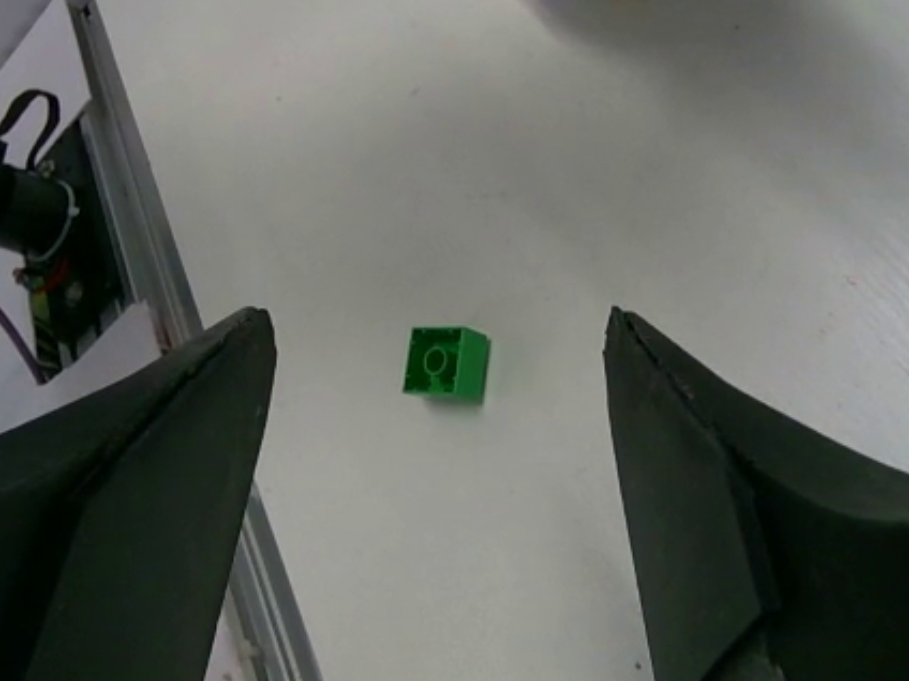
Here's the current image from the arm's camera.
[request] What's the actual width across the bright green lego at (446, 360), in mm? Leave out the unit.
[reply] 39
